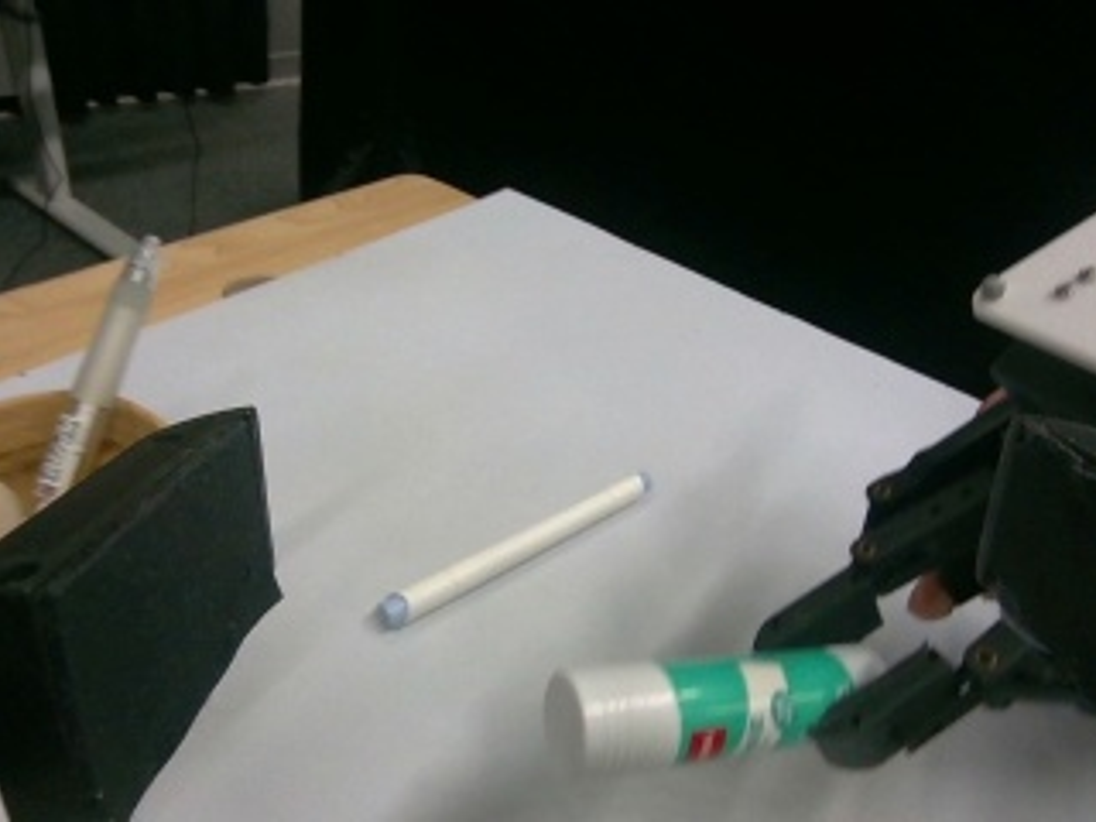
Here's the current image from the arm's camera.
Next: overall length of the glue stick at (x=642, y=714). Report lengths in mm.

At full length, the glue stick at (x=642, y=714) measures close to 79 millimeters.

